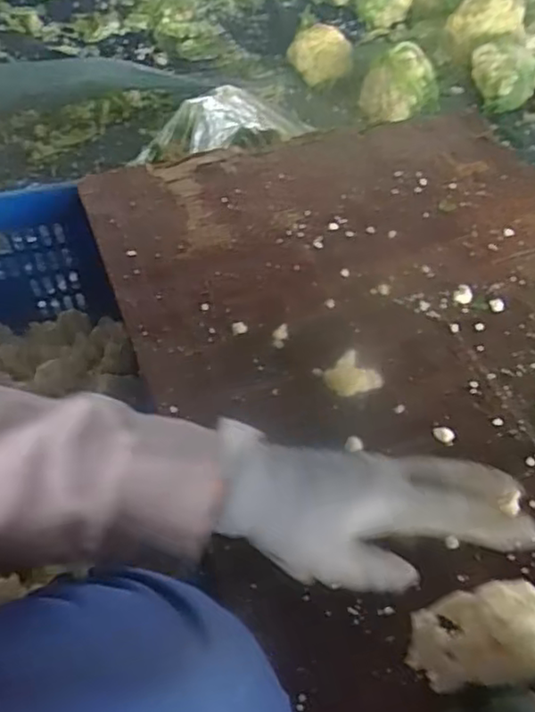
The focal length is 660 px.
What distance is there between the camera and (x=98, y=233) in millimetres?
686

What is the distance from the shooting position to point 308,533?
0.354 meters

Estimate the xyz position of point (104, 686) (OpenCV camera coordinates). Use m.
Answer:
(-0.059, 0.121, 0.239)

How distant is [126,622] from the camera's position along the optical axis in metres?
0.268

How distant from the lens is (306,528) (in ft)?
1.162

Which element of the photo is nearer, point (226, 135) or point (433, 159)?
point (433, 159)

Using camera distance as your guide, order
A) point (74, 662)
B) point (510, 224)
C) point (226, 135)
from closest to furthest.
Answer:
1. point (74, 662)
2. point (510, 224)
3. point (226, 135)

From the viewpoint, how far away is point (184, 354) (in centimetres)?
58.0

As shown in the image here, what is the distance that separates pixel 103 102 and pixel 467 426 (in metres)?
1.192

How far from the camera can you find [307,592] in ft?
1.454

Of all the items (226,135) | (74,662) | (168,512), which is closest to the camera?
(74,662)

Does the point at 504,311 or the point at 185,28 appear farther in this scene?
the point at 185,28

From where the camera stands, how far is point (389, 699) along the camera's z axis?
15.68 inches

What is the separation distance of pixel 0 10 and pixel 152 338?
1580 mm

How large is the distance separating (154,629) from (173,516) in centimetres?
8.5

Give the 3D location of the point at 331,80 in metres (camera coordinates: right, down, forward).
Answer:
(0.138, -0.599, 1.442)

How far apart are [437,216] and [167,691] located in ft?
1.865

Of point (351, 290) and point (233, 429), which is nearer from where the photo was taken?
point (233, 429)

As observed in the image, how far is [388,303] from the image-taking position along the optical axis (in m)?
0.615

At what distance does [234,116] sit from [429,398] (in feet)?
1.765

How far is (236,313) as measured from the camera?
23.98 inches

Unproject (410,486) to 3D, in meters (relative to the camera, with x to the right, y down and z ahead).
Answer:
(0.079, 0.073, 0.368)

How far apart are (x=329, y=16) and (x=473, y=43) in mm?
361
